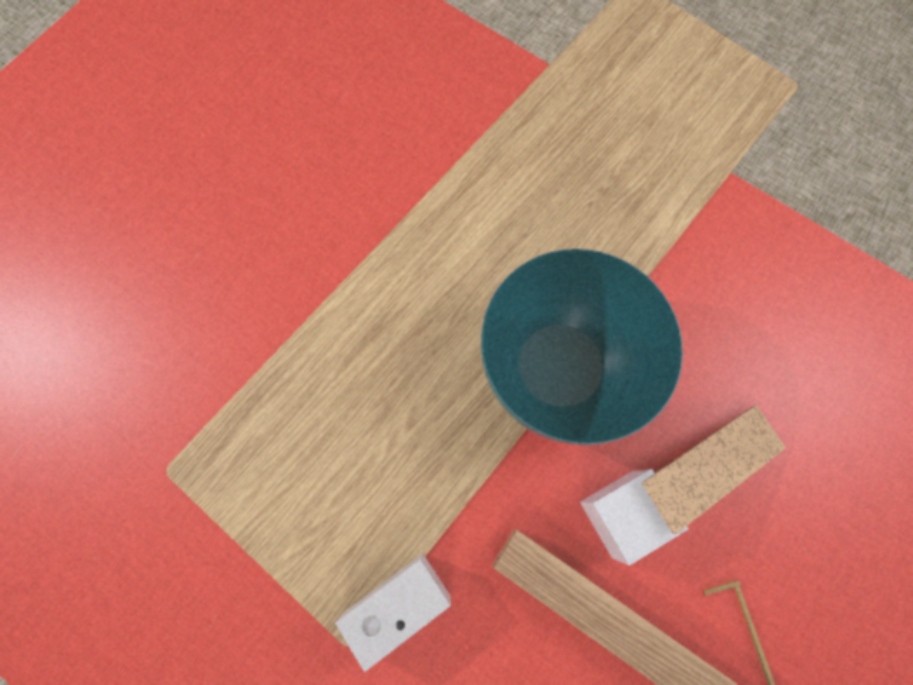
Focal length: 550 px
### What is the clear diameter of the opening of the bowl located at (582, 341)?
15cm

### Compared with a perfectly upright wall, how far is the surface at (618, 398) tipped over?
40 deg

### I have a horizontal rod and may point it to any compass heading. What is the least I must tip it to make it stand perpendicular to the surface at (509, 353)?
46 deg

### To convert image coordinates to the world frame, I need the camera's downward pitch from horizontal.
75 deg

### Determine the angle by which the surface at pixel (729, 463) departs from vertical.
70 deg

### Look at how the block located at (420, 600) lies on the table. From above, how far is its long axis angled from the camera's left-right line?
35 deg

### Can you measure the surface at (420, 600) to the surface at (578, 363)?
23cm

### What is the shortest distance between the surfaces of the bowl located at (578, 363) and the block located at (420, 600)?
12cm

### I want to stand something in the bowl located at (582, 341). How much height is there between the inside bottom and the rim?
8cm

